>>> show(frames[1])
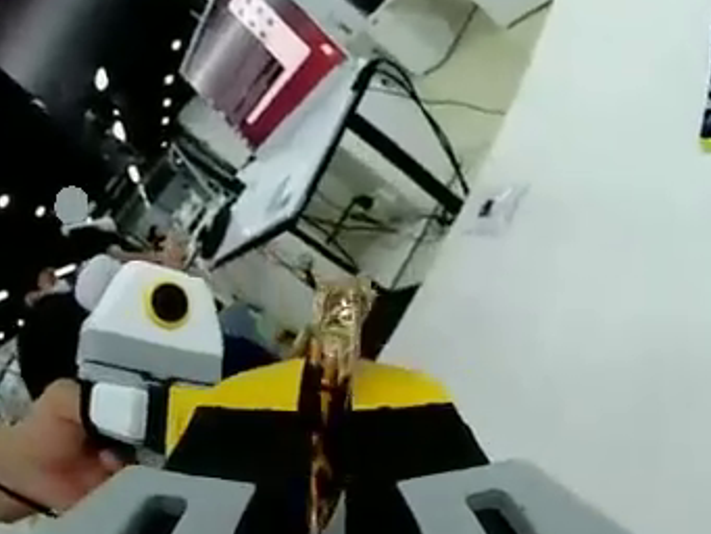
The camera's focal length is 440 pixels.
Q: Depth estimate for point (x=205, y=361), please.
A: approx. 233 mm
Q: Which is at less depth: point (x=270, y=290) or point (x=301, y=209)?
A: point (x=301, y=209)
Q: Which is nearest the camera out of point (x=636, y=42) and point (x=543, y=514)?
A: point (x=543, y=514)
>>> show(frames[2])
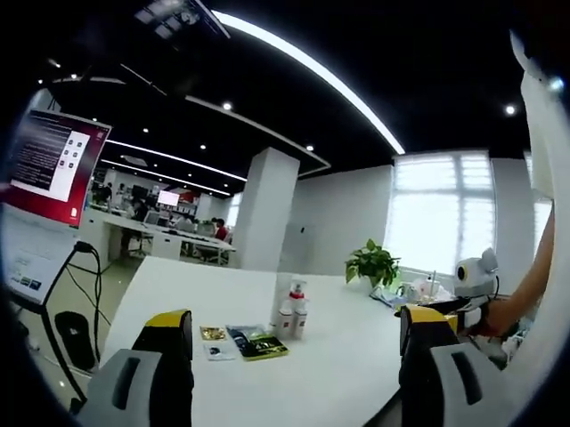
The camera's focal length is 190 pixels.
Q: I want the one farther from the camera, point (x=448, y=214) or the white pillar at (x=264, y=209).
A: the white pillar at (x=264, y=209)
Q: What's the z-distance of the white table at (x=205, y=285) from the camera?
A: approx. 740 mm
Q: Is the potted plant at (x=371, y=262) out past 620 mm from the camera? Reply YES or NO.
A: YES
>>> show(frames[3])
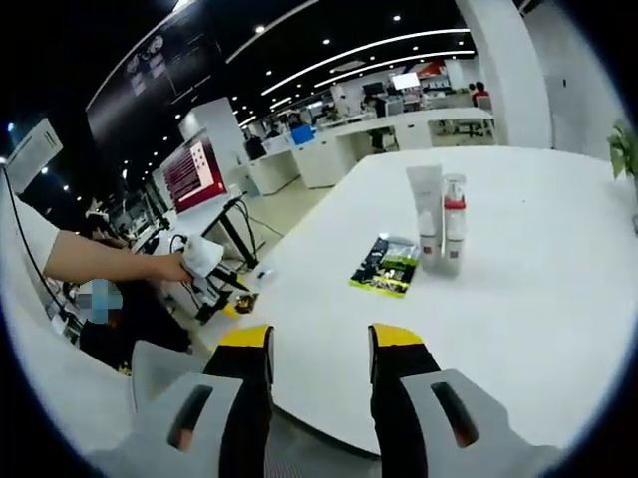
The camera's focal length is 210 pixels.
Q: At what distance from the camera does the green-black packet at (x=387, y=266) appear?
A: approx. 408 mm
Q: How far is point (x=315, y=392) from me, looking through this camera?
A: approx. 245 mm
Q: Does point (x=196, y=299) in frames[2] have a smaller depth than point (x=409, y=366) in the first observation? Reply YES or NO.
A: NO
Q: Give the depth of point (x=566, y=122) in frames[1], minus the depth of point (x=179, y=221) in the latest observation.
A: -217 mm
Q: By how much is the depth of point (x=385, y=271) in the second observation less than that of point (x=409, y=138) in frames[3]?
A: 921 mm
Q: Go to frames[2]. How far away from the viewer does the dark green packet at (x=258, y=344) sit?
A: approx. 389 mm
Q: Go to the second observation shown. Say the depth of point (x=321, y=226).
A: approx. 3539 mm
